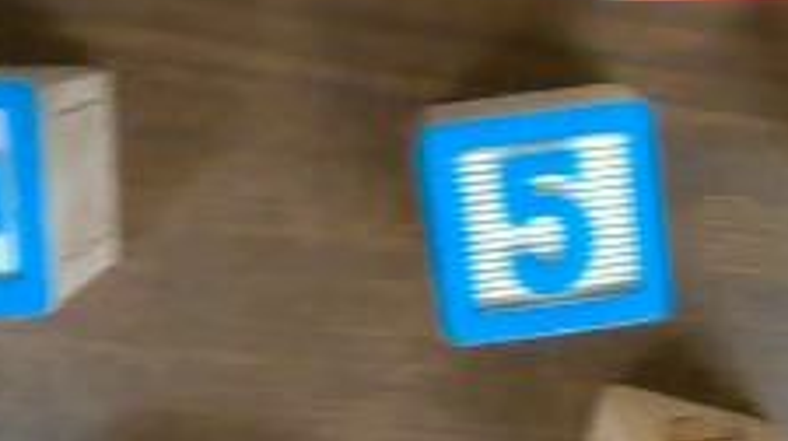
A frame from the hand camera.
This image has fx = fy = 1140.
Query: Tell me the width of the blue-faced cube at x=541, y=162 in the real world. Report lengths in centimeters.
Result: 3.1
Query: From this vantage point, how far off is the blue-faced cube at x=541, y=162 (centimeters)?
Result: 14.9
